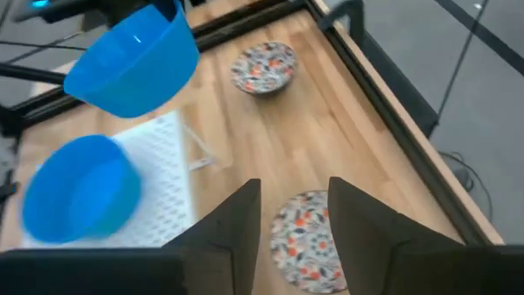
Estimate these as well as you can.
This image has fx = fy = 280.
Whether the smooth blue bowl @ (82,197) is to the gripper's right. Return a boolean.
False
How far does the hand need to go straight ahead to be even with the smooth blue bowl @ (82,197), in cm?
Around 18.8 cm
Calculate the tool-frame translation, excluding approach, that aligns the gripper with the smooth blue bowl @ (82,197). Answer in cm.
Left: 23.1 cm and down: 12.1 cm
